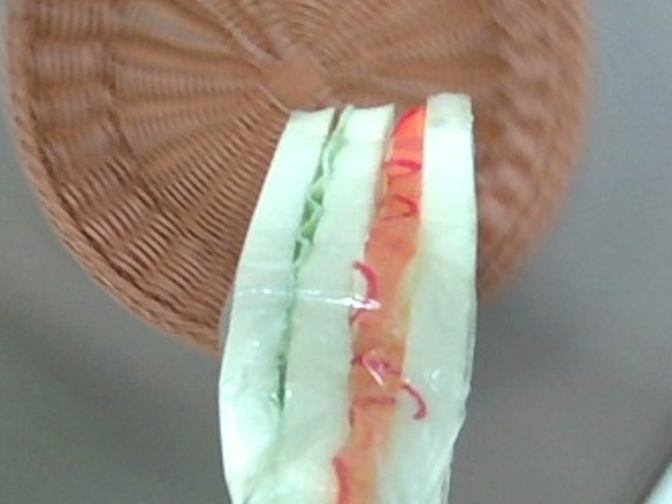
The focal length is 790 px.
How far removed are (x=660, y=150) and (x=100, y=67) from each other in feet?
1.018

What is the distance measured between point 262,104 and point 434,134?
267 millimetres

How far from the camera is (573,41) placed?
0.355 metres

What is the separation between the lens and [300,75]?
0.433m

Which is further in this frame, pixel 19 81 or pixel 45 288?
pixel 45 288

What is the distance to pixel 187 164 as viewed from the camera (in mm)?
454

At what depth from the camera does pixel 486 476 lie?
1.538 feet

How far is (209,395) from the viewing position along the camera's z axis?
49.2 cm

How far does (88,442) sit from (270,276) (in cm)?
40.3

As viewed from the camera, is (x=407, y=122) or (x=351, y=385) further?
(x=407, y=122)

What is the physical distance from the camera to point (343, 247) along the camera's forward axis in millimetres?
159

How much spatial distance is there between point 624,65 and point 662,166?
0.058m

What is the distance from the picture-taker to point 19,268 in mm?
499

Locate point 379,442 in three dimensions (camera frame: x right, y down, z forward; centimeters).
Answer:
(0.7, 3.2, 12.9)

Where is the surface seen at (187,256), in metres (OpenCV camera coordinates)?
(-0.084, 0.003, 0.455)

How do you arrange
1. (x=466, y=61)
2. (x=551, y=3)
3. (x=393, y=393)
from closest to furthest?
(x=393, y=393), (x=551, y=3), (x=466, y=61)

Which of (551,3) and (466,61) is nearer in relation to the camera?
(551,3)

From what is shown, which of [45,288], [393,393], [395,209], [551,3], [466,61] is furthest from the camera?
[45,288]

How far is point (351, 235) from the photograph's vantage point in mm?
162

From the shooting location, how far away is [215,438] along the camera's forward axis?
49.8 centimetres

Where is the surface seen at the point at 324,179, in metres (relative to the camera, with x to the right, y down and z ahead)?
(-0.002, -0.016, 0.179)

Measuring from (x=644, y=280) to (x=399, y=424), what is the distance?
0.339 metres

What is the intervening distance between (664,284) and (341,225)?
12.64 inches
